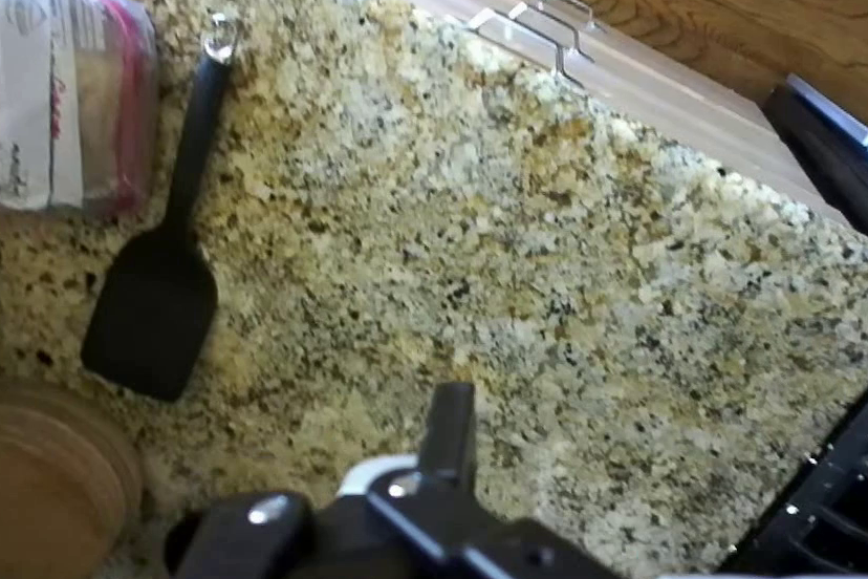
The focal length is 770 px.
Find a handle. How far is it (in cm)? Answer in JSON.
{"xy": [218, 43], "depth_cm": 55.0}
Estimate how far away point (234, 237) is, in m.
0.629
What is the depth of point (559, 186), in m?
0.584
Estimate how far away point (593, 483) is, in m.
0.714
